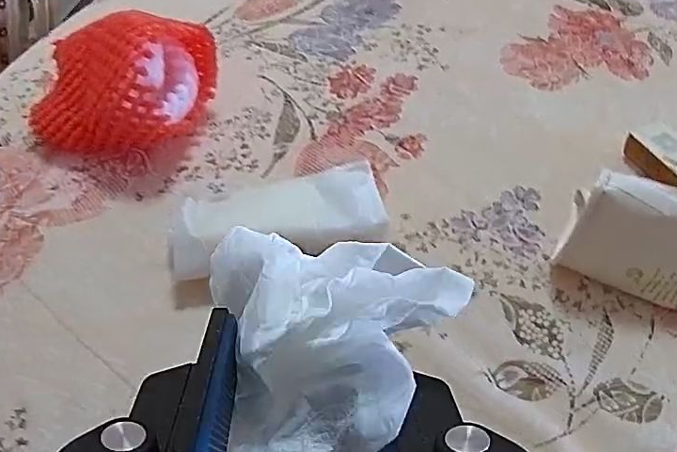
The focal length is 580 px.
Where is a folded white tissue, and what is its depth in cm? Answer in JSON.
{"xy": [281, 215], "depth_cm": 24.7}
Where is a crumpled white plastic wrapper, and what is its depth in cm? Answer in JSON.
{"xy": [319, 347], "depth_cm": 9.4}
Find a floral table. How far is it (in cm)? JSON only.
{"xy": [620, 92], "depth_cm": 34.0}
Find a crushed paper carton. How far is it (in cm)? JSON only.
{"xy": [657, 243], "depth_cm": 20.4}
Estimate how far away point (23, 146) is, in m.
0.348
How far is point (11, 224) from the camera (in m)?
0.292
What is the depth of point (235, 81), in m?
0.379
